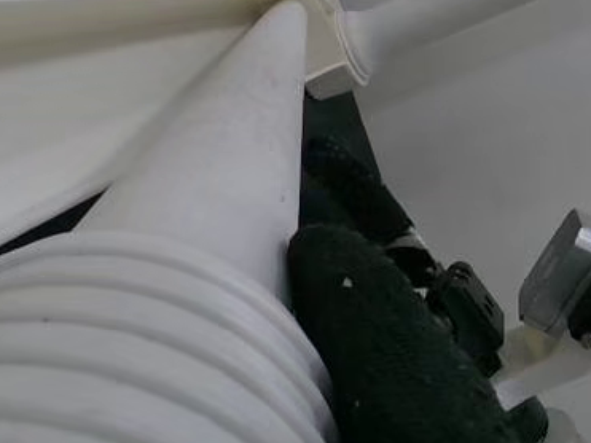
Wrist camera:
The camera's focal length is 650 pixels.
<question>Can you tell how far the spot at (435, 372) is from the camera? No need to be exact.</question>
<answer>8 centimeters.</answer>
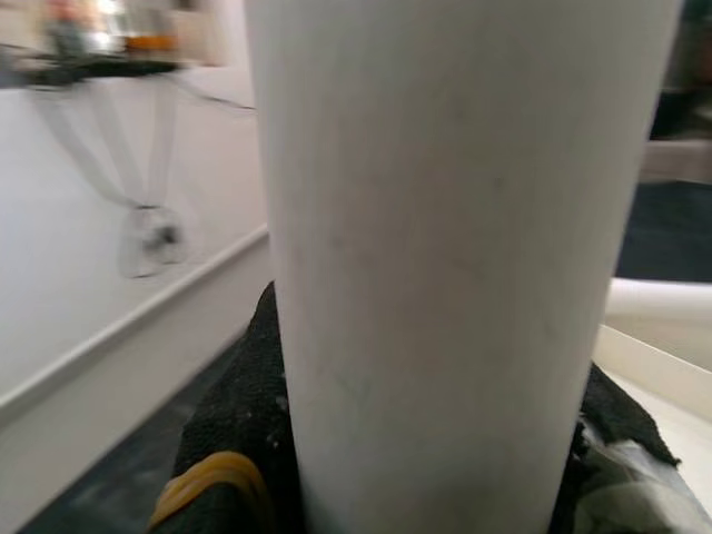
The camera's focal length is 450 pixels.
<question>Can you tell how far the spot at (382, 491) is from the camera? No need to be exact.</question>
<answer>6 centimeters.</answer>
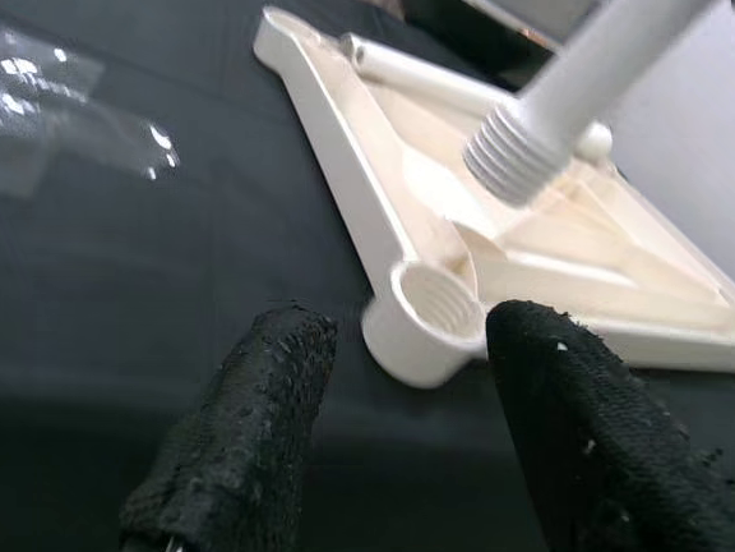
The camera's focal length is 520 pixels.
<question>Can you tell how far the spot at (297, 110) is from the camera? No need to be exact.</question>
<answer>39 centimeters.</answer>
